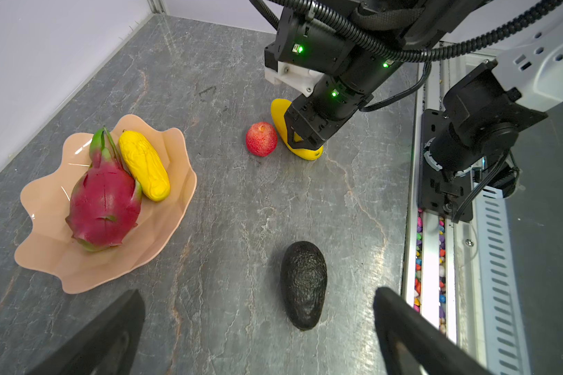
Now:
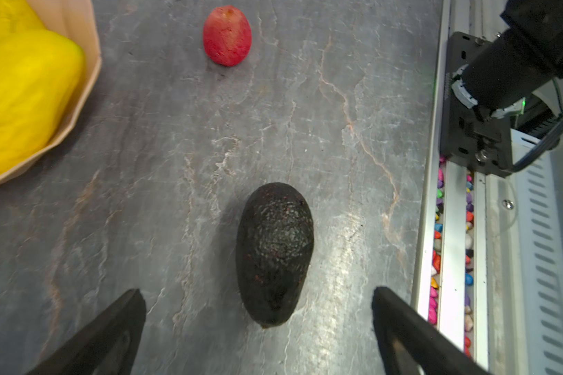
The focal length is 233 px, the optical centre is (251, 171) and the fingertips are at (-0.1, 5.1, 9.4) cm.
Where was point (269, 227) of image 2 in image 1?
[300, 270]
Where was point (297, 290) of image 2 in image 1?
[319, 307]
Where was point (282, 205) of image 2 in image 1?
[306, 257]
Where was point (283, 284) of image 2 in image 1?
[310, 303]
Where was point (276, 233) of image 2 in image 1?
[304, 274]
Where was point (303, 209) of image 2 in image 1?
[318, 258]
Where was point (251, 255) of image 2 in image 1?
[290, 287]
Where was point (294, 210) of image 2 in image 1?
[313, 259]
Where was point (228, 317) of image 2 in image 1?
[279, 327]
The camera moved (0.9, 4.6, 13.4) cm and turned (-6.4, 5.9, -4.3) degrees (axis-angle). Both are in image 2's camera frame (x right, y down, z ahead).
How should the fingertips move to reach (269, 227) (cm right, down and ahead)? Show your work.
Match in image 1: (300, 270)
Lens distortion: small, but non-square pixels can throw off triangulation
Depth by eye ≈ 15.4 cm
Right of the camera ≈ 1.1 cm
Down from the camera ≈ 3.4 cm
Offset = (right, down, depth) − fingertips = (1.1, 3.4, 15.4) − (-0.1, 5.1, 9.4) = (1.2, -1.7, 6.0) cm
If I closed now, would that point be between the fingertips? no
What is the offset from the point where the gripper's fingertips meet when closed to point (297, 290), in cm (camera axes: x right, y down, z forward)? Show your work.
Match in image 1: (319, 307)
Lens distortion: small, but non-square pixels can throw off triangulation
Depth by eye ≈ 15.5 cm
Right of the camera ≈ 3.0 cm
Down from the camera ≈ 7.4 cm
Offset = (right, down, depth) − fingertips = (3.0, 7.4, 15.5) − (-0.1, 5.1, 9.4) = (3.1, 2.3, 6.1) cm
If I closed now, would that point be between the fingertips? no
